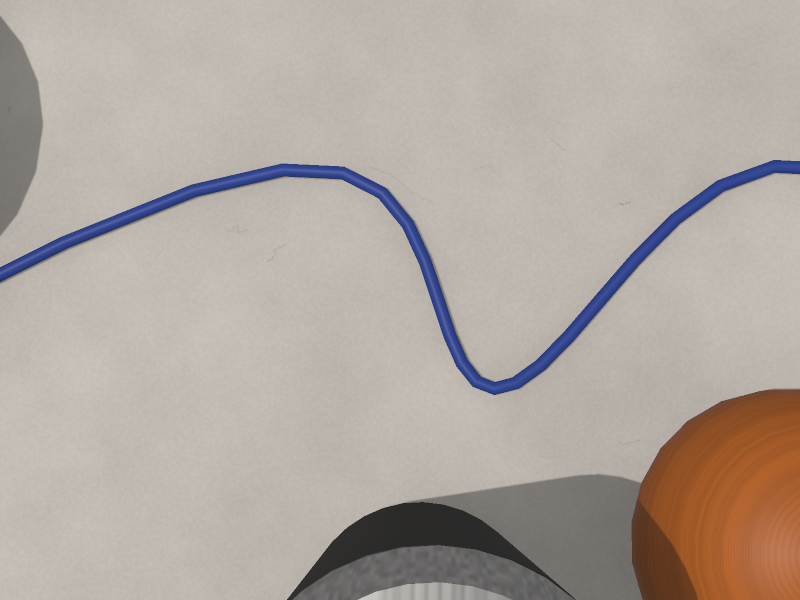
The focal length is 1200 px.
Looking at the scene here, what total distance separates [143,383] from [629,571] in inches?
4.77

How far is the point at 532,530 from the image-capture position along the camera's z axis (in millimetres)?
276

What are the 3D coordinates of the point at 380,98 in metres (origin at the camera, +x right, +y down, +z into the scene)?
(-0.005, -0.049, 0.289)

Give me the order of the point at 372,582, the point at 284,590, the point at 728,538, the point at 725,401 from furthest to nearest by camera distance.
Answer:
1. the point at 284,590
2. the point at 725,401
3. the point at 728,538
4. the point at 372,582

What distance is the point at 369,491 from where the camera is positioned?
0.911 feet

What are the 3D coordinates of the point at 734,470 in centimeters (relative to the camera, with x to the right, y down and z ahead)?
(6.4, 3.2, 22.7)

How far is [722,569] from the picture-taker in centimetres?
22.2

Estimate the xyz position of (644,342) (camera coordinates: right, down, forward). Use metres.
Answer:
(0.058, 0.010, 0.282)

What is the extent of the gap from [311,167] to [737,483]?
122 mm

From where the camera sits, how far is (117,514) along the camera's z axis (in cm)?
27.7

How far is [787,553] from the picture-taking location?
0.716 feet

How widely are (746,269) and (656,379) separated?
1.35 inches

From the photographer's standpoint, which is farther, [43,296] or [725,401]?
[43,296]

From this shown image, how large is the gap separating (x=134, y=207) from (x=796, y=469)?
6.27 inches

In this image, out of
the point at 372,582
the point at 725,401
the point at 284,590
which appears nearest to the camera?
the point at 372,582

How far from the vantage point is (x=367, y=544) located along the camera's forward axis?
0.17 metres

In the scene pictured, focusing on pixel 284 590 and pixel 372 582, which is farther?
pixel 284 590

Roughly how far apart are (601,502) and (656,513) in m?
0.04

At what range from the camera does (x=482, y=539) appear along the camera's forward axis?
0.573 feet

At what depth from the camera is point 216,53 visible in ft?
0.95

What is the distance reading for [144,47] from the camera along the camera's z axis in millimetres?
291
